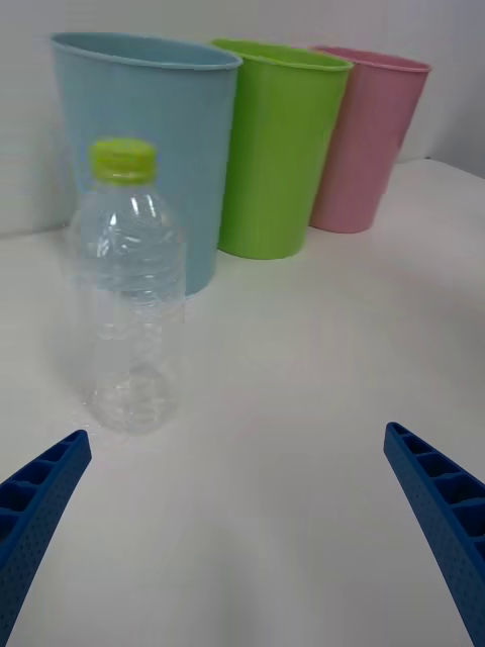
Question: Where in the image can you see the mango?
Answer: No mango in this image

Question: What's the length of the vector from the point at (319, 169) to the pink bin @ (366, 135)? (Unit: inches) Digits only.
Answer: 3.7

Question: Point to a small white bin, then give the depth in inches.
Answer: Small white bin not found

Question: Tell me how much more distant the green bin @ (271, 147) is than the point at (270, 537). (Unit: inches) Digits only.
Answer: 6.8

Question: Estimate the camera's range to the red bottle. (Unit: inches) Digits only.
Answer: Not visible

